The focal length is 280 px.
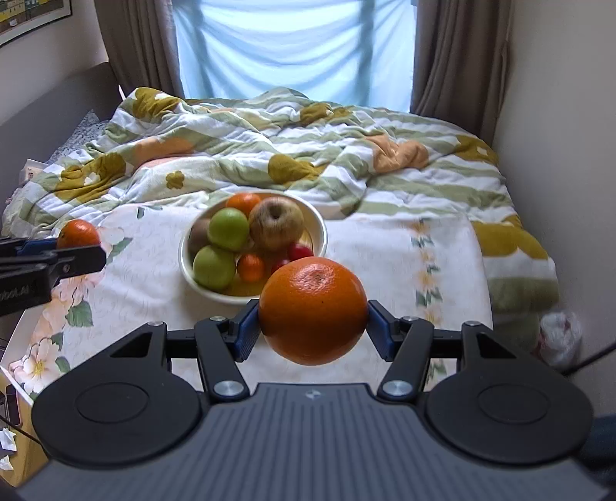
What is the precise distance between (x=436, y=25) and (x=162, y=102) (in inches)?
48.06

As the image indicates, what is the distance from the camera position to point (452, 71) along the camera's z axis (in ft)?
3.404

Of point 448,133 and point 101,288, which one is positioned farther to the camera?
point 448,133

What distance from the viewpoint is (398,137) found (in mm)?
1015

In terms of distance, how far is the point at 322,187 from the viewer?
67.6 centimetres

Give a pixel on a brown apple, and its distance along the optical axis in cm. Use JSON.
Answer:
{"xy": [275, 222], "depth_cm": 34.4}

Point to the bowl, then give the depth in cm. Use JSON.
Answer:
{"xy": [319, 227], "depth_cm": 37.9}

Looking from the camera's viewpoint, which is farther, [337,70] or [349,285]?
[337,70]

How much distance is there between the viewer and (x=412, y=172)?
846 mm

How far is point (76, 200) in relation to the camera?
2.525 ft

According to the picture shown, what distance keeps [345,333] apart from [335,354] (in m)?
0.011

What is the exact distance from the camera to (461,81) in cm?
107.0

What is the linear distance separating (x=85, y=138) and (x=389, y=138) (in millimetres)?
1332

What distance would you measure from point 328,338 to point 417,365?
49 millimetres

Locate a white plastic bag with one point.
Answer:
(560, 337)

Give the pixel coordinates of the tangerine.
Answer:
(78, 233)

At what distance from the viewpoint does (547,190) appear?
70.4 centimetres

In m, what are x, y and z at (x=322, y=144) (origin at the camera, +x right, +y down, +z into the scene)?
(0.038, -0.319, 0.959)

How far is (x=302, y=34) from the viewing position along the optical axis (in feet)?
3.927

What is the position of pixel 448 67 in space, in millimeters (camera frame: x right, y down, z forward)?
(623, -771, 1030)

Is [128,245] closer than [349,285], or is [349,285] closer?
[349,285]

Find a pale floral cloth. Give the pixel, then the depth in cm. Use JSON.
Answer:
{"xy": [146, 246], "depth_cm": 40.0}
